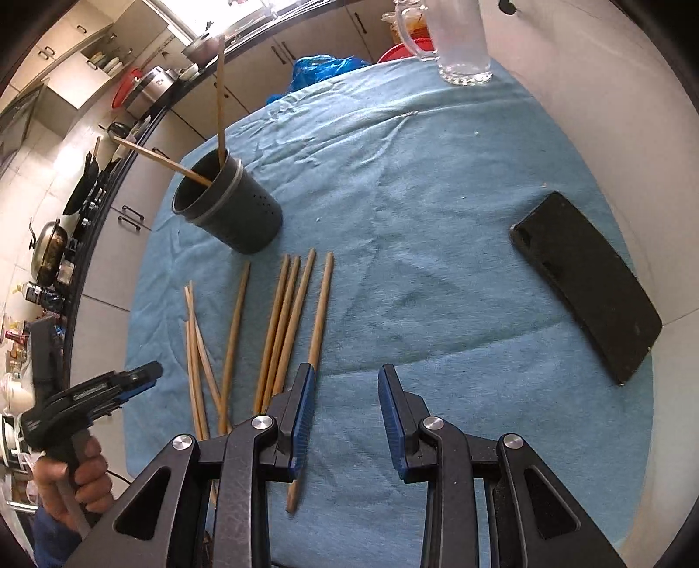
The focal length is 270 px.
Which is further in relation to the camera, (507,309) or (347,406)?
(347,406)

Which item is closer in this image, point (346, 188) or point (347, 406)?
point (347, 406)

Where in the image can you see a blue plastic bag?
(323, 70)

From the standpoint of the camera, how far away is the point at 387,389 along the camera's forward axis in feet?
0.331

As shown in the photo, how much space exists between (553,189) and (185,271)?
46.0 cm

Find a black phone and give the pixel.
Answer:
(586, 284)

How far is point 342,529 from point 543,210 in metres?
0.317

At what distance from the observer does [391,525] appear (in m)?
0.153

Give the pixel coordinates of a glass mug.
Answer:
[458,39]

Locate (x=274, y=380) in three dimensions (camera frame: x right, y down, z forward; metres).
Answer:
(-0.063, 0.070, 0.228)

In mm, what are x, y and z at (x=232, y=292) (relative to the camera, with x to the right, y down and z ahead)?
(-127, -10, 284)

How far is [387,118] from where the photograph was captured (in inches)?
10.91

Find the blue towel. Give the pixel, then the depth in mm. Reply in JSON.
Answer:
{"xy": [414, 218], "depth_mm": 226}

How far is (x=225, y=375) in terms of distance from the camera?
242mm

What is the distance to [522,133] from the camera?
20.4 centimetres

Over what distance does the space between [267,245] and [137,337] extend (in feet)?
0.981

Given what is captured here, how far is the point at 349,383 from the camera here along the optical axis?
205 mm

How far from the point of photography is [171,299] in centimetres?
33.4

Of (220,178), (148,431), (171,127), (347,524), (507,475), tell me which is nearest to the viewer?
(507,475)

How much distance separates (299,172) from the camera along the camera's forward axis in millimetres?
303

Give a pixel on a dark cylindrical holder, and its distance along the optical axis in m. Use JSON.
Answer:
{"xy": [235, 204], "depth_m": 0.225}

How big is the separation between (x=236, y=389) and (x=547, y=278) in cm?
29.7
